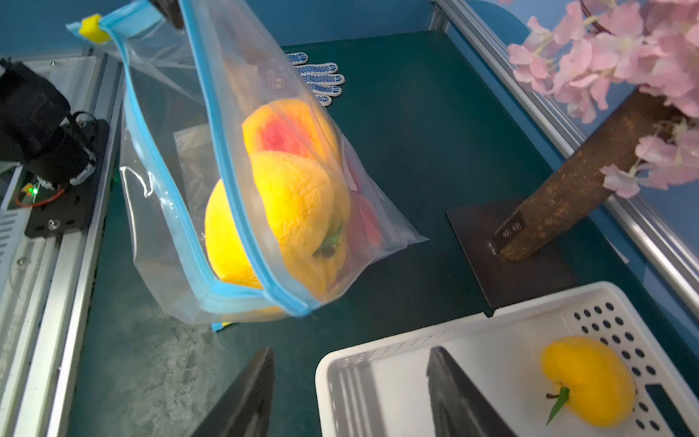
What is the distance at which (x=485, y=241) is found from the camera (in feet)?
1.409

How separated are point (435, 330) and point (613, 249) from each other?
0.358 metres

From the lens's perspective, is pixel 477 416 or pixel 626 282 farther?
pixel 626 282

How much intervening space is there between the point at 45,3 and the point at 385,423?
861 millimetres

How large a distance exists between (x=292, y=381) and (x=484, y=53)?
642mm

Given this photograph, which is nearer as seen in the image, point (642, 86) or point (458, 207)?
point (642, 86)

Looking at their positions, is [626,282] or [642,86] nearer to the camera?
[642,86]

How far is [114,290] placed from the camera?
36.0 cm

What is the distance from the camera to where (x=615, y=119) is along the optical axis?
9.53 inches

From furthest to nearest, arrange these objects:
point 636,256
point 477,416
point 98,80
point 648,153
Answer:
point 98,80 → point 636,256 → point 648,153 → point 477,416

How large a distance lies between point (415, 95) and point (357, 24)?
24.4 centimetres

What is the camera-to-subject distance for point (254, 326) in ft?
1.152

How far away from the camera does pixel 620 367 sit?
0.980ft

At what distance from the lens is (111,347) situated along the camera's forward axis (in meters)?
0.329

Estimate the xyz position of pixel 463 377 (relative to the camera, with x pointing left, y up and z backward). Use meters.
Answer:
(-0.032, -0.041, -0.081)

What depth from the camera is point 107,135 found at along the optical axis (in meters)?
0.474

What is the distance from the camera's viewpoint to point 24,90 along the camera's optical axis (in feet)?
1.012

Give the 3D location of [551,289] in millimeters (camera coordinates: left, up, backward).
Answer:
(-281, -91, -400)

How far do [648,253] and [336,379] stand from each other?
44.2 centimetres

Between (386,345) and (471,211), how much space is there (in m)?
0.268

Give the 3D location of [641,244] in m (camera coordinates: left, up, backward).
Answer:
(-0.402, -0.033, -0.396)

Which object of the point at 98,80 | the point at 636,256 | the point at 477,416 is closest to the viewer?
the point at 477,416

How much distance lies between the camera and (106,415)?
0.977 ft
